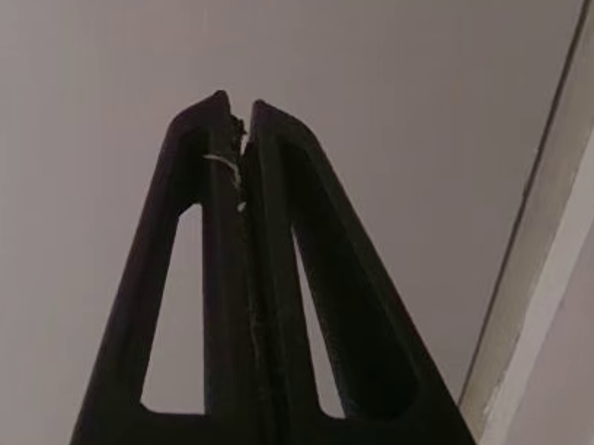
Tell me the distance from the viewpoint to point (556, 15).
That's 24.8 in.
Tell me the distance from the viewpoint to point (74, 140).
That's 26.9 in.
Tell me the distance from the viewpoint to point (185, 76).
That's 25.5 in.
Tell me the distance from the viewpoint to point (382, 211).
That's 29.6 in.
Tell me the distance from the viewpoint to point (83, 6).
That's 23.7 in.
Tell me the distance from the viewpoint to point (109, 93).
That's 25.8 in.
